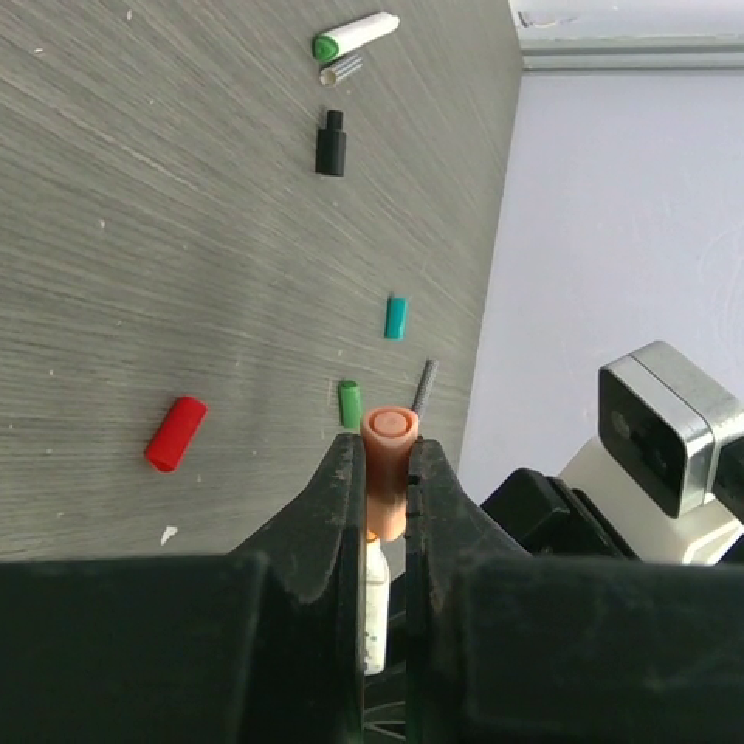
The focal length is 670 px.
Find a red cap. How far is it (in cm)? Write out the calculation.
Location: (177, 433)
Edge pixels: (155, 468), (194, 398)
Size in pixels = √((194 - 155)² + (468 - 398)²) = 80 px
True size ≈ 3.2 cm
Distance from the camera = focal length × true size / size in pixels = 670 × 3.2 / 80 = 26.8 cm
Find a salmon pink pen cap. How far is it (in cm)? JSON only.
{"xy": [391, 425], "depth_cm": 13.5}
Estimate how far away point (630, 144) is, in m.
0.774
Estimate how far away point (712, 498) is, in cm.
20.6
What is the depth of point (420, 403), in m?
0.575
